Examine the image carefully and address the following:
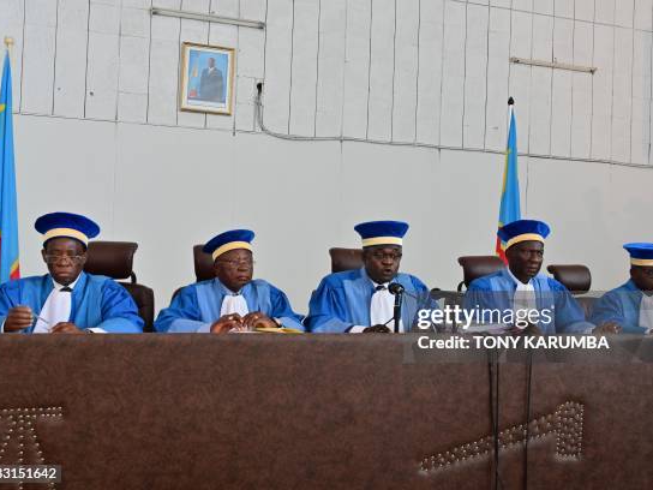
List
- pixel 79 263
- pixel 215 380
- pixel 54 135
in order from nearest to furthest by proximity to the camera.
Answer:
pixel 215 380
pixel 79 263
pixel 54 135

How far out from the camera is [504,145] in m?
6.22

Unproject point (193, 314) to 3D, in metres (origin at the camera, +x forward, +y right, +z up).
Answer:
(3.41, -0.63, -0.33)

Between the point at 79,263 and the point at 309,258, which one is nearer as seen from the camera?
the point at 79,263

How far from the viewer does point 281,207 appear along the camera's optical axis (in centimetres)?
567

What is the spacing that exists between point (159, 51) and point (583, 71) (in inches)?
147

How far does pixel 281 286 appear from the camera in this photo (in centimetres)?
568

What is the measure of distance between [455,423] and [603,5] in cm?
622

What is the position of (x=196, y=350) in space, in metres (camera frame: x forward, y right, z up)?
(1.25, -0.22, -0.18)

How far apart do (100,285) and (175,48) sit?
2874 millimetres

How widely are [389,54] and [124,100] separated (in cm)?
216

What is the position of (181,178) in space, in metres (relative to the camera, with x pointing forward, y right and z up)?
(5.45, -1.09, 0.50)

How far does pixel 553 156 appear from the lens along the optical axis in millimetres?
6330

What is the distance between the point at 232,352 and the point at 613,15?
21.0ft

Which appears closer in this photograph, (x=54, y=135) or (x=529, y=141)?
(x=54, y=135)

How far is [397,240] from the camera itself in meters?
3.42

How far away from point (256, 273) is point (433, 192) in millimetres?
1644

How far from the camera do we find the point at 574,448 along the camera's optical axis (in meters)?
1.31

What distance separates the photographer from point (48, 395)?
1.20 m

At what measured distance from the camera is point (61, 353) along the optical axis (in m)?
1.20

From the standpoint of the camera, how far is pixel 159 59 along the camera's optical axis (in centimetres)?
540

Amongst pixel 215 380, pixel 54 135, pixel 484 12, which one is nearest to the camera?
pixel 215 380
